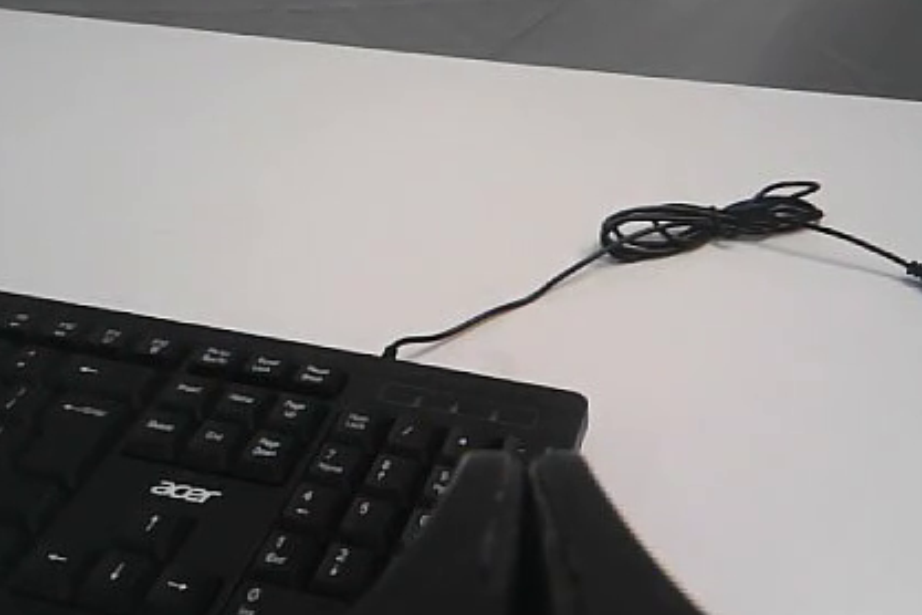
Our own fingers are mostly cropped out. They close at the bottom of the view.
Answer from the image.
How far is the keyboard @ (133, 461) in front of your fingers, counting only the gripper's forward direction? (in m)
0.217
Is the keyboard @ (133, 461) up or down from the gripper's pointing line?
down
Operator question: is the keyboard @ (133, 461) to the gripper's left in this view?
yes
